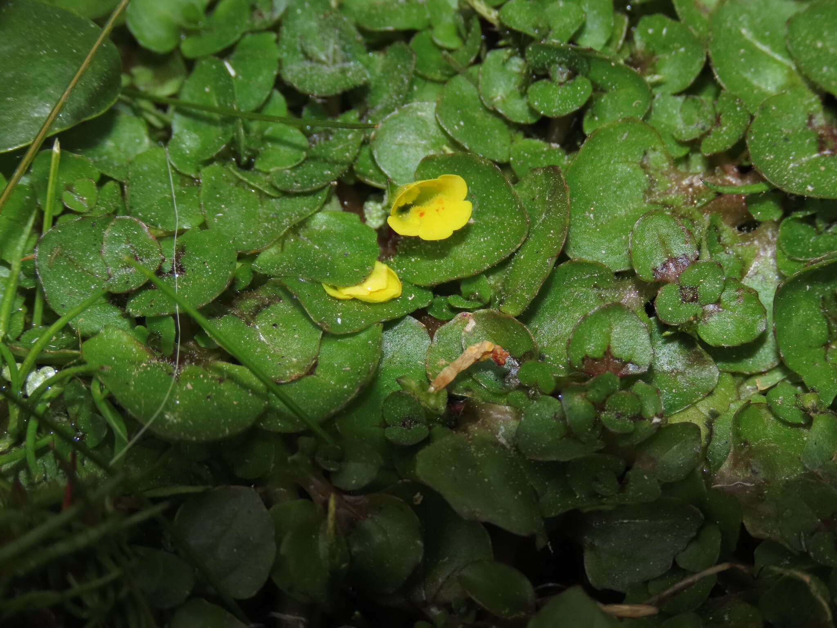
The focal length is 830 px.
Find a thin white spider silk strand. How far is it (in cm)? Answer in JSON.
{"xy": [176, 320], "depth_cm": 15.2}
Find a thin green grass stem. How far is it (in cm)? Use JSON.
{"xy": [250, 115], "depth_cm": 15.9}
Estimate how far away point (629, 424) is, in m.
0.136
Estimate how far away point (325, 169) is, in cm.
16.4
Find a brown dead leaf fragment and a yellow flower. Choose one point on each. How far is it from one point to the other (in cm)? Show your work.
Brown dead leaf fragment: pixel (468, 360), depth ~ 14.4 cm
Yellow flower: pixel (431, 207), depth ~ 15.4 cm
Gap across the image ~ 2.9 cm
Depth gap = 15.4 - 14.4 = 1.0 cm
Straight-line distance = sqrt(gap across the image**2 + depth gap**2) = sqrt(2.9**2 + 1.0**2) = 3.1 cm
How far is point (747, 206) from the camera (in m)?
0.165
